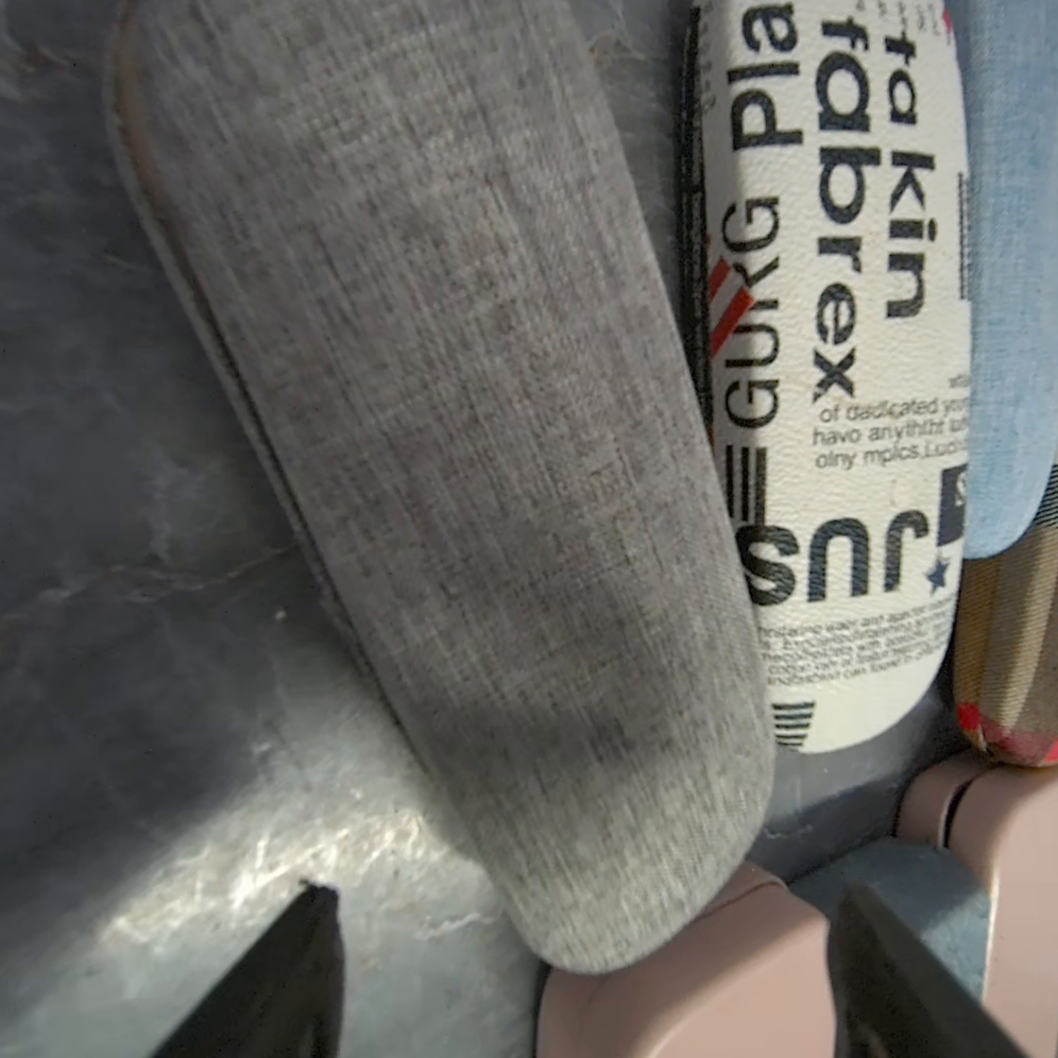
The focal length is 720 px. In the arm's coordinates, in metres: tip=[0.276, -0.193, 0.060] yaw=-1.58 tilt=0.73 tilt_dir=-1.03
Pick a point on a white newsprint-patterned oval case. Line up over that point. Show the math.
White newsprint-patterned oval case: pixel (828, 112)
Going straight down, the gripper lands at: (509, 872)
Error right in the picture ≈ 0.064 m
Error up in the picture ≈ 0.114 m
Picture right, in the arm's axes = (cos(yaw), sin(yaw)) = (cos(-1.58), sin(-1.58)) = (-0.009, -1.000)
Picture up, in the arm's axes = (-sin(yaw), cos(yaw)) = (1.000, -0.009)
Move = error right × picture right + error up × picture up = 0.064 × (-0.009, -1.000) + 0.114 × (1.000, -0.009) = (0.113, -0.065) m
New position = tip + move = (0.276, -0.193) + (0.113, -0.065) = (0.389, -0.258) m
Length of the move = √(0.113² + (-0.065)²) = 0.130 m
Lined up before moving (within 0.02 m)? 0.130 ≥ 0.02, so no
